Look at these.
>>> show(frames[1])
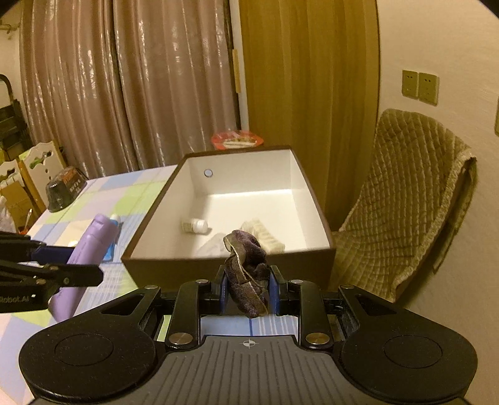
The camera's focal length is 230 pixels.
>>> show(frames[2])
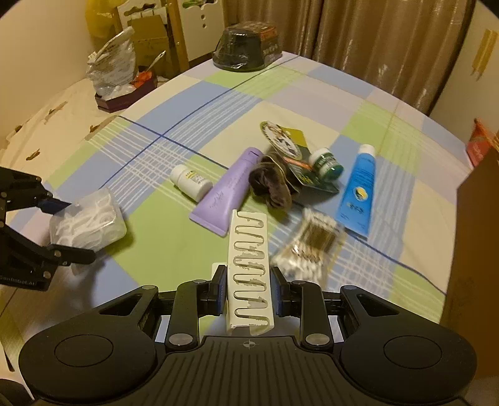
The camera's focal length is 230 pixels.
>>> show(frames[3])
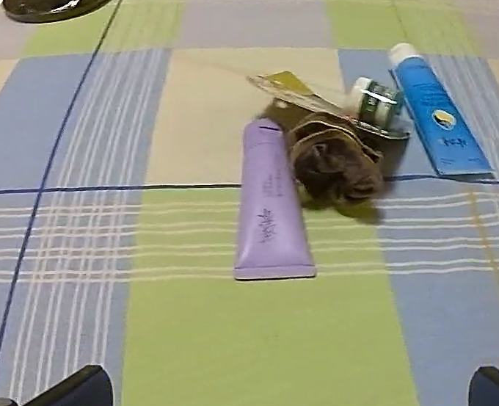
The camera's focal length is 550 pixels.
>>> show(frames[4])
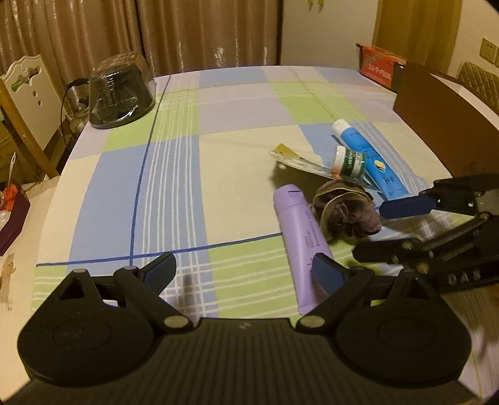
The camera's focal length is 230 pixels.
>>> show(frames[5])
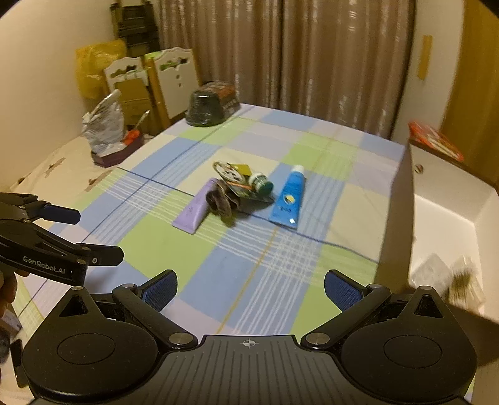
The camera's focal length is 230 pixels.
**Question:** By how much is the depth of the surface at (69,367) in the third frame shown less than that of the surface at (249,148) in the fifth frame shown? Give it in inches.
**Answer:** 10.2 in

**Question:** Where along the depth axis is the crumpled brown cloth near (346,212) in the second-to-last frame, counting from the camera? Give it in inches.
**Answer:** About 6.6 in

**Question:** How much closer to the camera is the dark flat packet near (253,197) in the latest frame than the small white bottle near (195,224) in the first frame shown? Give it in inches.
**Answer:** 2.8 in

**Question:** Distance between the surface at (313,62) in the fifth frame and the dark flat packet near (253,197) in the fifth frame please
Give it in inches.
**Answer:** About 51.3 in

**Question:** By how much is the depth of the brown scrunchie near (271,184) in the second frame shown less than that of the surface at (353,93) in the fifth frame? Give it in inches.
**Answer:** 39.1 in

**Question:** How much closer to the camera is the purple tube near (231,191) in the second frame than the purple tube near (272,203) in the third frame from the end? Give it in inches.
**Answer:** 2.8 in

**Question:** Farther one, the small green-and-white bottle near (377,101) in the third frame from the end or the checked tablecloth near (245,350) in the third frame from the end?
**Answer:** The small green-and-white bottle

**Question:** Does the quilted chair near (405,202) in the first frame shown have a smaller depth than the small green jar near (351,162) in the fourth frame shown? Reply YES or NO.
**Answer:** NO

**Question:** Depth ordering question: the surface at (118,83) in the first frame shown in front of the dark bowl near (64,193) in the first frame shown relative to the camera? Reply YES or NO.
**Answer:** NO

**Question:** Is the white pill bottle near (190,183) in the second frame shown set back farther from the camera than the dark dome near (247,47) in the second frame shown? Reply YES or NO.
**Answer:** NO

